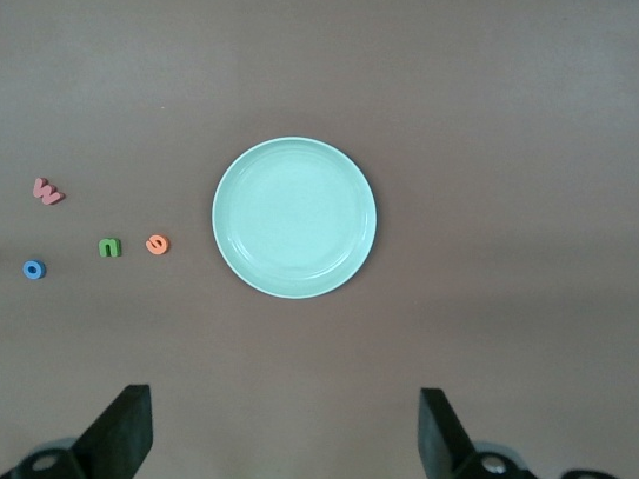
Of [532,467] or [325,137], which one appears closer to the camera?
[325,137]

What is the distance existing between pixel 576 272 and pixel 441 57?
31.7 cm

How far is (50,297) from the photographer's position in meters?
0.614

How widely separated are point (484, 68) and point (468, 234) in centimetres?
19.8

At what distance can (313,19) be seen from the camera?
522mm

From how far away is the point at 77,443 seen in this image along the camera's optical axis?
4.54 inches

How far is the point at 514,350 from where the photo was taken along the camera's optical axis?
60.1cm

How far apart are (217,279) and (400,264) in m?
0.239

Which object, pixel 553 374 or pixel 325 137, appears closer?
pixel 325 137

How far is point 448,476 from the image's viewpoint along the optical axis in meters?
0.115

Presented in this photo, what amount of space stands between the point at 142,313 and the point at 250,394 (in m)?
0.184

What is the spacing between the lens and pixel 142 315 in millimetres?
615

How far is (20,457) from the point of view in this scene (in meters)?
0.675

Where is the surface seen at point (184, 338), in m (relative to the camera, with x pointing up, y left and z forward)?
(-0.134, 0.184, 0.620)

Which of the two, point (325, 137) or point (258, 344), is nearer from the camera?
point (325, 137)

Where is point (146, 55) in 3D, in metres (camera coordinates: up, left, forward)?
(0.220, 0.207, 0.539)

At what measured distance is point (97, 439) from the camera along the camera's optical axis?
0.117 m

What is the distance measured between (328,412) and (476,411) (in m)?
0.201

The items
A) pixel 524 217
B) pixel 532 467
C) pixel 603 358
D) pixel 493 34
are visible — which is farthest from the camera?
pixel 532 467

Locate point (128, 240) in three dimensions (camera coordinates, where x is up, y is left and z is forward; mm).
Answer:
(-1, 248, 592)

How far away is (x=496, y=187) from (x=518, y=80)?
0.417 feet

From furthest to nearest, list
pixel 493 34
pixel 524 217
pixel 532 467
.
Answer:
1. pixel 532 467
2. pixel 524 217
3. pixel 493 34

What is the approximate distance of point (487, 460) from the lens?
10.6 centimetres
